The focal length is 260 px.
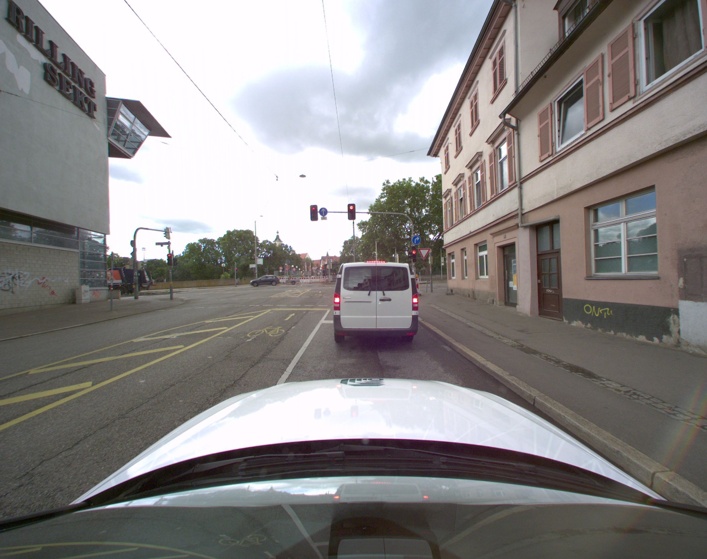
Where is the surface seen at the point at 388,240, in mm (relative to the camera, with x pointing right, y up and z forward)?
(4806, 5889, 42226)

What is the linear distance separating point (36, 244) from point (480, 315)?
878 inches

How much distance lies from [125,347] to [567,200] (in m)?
11.8

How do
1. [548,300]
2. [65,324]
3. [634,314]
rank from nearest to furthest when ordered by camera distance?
[634,314] < [548,300] < [65,324]

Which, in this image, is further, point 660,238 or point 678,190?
point 660,238

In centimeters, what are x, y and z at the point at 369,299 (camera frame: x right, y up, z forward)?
(24, -44, 557)

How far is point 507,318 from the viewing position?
8666 mm

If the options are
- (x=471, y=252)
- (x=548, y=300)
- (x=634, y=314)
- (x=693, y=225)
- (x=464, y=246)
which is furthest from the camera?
(x=464, y=246)

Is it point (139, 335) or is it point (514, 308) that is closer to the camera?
point (139, 335)

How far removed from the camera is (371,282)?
5523mm

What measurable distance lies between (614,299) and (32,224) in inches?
970

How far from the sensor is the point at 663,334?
16.8 ft

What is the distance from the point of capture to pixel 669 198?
4.97 meters

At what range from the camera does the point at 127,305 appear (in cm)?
1532

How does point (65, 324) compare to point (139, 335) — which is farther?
point (65, 324)

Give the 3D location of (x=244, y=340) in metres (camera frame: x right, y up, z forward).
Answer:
(-2.78, -1.51, 6.46)

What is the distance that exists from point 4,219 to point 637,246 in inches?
952

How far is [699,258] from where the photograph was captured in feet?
15.0

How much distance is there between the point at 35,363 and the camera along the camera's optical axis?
5.05 metres

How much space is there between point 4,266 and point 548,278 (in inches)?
921

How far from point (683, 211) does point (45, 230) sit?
25.3 m

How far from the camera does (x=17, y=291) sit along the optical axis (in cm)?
1311

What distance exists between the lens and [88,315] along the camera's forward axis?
12070 millimetres
